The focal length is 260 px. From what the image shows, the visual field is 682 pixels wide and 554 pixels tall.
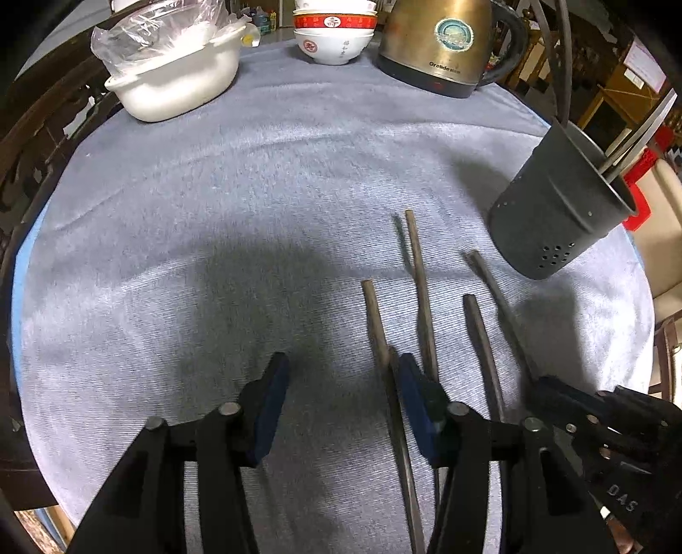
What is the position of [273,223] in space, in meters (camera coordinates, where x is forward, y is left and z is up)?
(0.155, 0.042, 0.043)

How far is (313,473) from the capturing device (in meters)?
0.106

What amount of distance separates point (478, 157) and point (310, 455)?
0.278m

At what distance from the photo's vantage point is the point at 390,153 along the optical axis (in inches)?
7.53

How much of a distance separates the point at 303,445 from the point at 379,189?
16.6cm

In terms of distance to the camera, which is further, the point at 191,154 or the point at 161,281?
the point at 191,154

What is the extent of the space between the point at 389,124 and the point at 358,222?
0.132 meters

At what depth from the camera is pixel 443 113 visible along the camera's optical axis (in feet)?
0.780

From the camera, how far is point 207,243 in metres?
0.146

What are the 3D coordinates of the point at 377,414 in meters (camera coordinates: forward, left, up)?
(0.120, -0.019, -0.061)

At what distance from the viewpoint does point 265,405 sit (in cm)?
8.2

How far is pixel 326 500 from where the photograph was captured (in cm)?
10.1

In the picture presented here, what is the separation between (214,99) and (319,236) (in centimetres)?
24.7

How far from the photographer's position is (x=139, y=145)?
184mm

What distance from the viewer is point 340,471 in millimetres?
108

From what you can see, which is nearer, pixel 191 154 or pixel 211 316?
pixel 211 316
